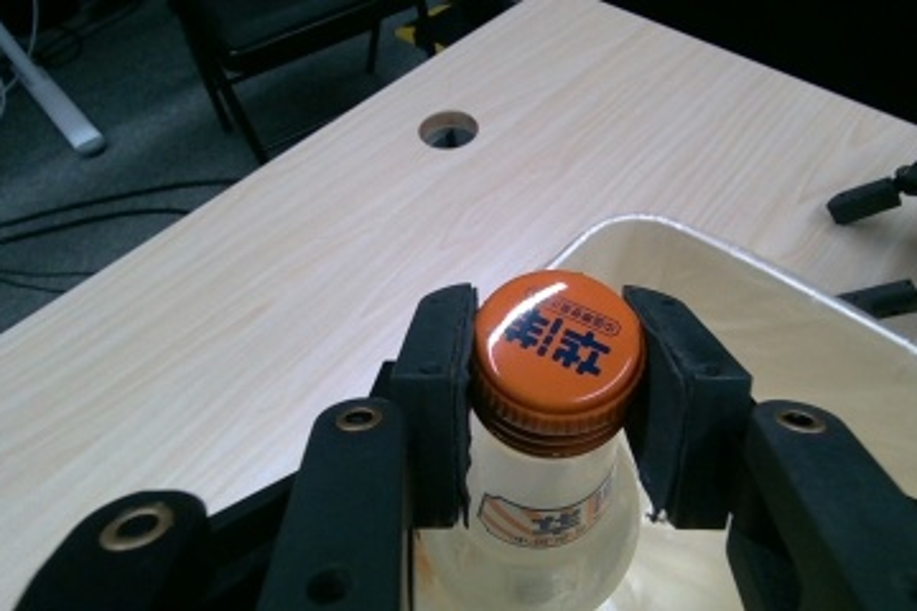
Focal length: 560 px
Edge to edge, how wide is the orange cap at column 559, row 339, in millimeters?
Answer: 26
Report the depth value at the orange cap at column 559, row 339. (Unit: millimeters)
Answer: 90
